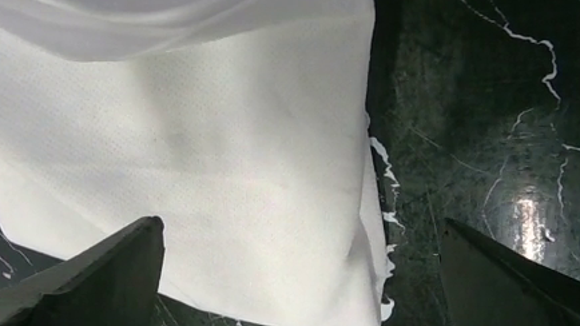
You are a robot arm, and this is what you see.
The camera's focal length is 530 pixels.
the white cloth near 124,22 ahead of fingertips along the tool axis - 3.8 centimetres
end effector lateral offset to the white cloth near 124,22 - left by 4.6 centimetres
